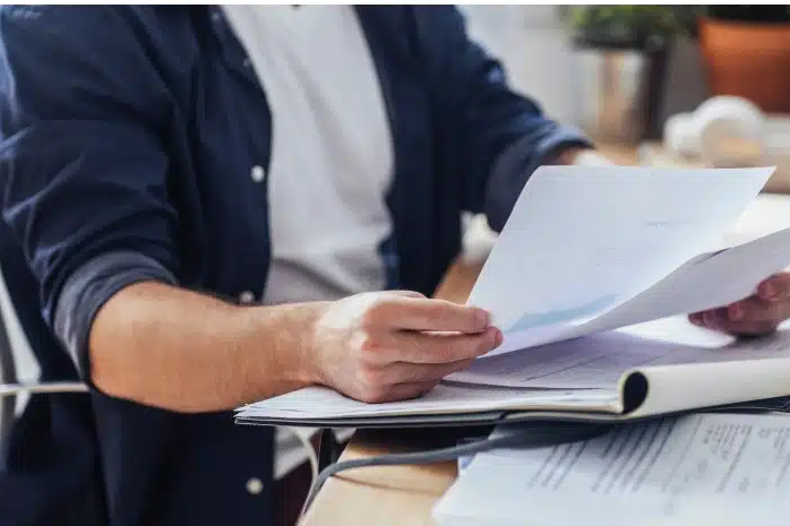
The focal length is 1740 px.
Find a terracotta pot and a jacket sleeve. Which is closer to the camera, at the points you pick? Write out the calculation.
Terracotta pot: pixel (766, 61), depth ≈ 214.7 cm
Jacket sleeve: pixel (75, 158), depth ≈ 139.1 cm
Depths: 139.1 < 214.7
Closer: jacket sleeve
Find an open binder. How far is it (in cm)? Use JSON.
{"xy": [615, 396], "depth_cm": 105.7}
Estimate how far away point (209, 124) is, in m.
1.56
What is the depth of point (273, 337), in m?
1.22
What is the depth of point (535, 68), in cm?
237.1
